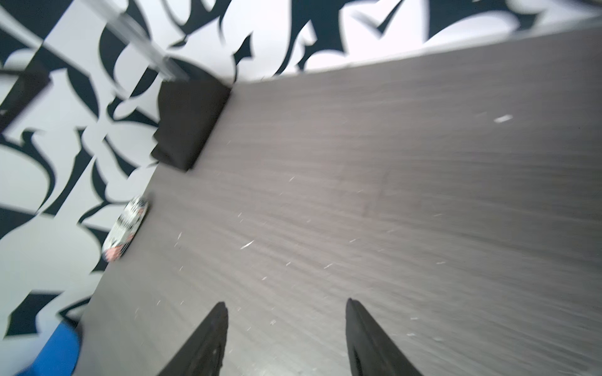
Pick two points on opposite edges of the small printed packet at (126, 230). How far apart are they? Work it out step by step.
Real size ≈ 5.7 cm
Opposite edges: (114, 223), (135, 235)
Size in pixels = sqrt((135 - 114)^2 + (235 - 223)^2) = 24 px
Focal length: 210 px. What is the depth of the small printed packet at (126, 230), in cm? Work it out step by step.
Distance = focal length * real size / size in pixels = 210 * 5.7 / 24 = 49.9 cm
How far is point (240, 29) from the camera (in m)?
0.445
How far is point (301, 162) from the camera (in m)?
0.350
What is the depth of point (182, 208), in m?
0.472
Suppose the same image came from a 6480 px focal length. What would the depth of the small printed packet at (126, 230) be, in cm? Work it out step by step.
Distance = focal length * real size / size in pixels = 6480 * 5.7 / 24 = 1539.0 cm
